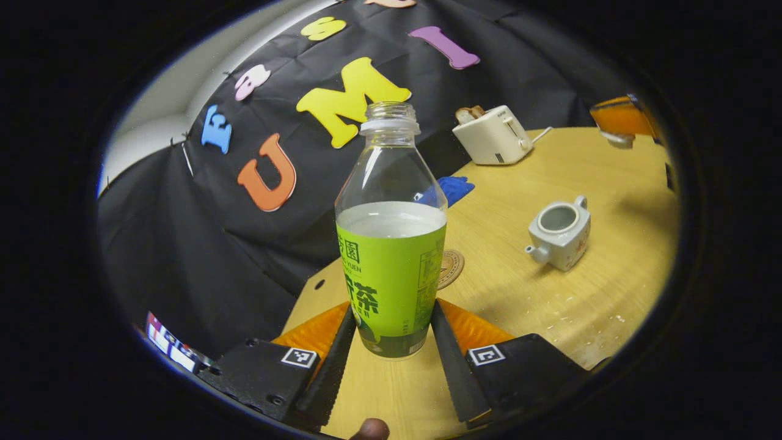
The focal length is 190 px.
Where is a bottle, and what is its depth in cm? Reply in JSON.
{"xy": [392, 202], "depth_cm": 8.5}
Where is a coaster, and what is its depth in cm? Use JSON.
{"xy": [452, 266], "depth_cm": 28.7}
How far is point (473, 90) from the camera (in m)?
0.48
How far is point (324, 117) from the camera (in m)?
0.54
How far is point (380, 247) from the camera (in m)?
0.08
